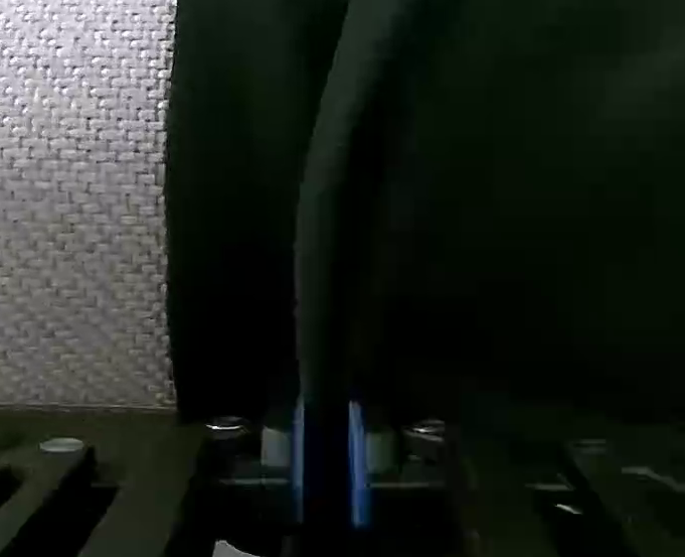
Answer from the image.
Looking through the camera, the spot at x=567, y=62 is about 0.14 m away.
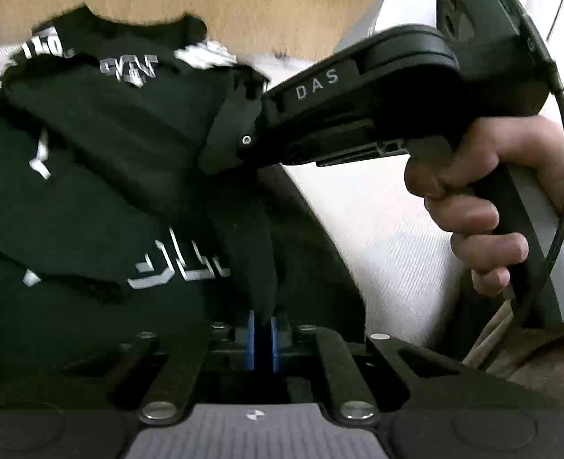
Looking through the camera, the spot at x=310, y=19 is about 0.65 m away.
